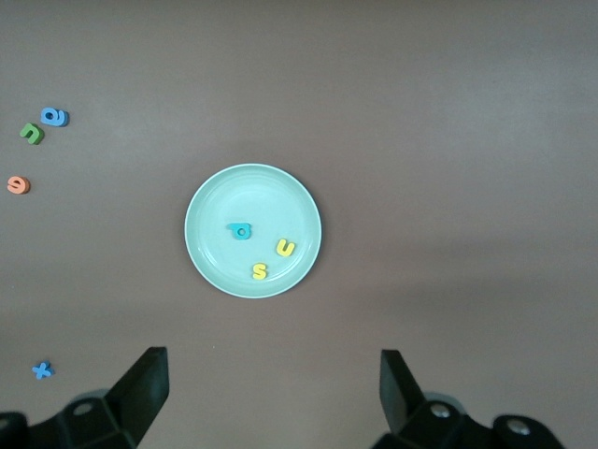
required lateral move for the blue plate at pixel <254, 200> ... Left.
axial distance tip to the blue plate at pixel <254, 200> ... 38.7 centimetres.
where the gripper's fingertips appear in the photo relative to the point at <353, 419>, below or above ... Above.
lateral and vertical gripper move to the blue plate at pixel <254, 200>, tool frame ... 5.5 centimetres to the left; 5.3 centimetres up.
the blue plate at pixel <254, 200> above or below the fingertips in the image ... Above.
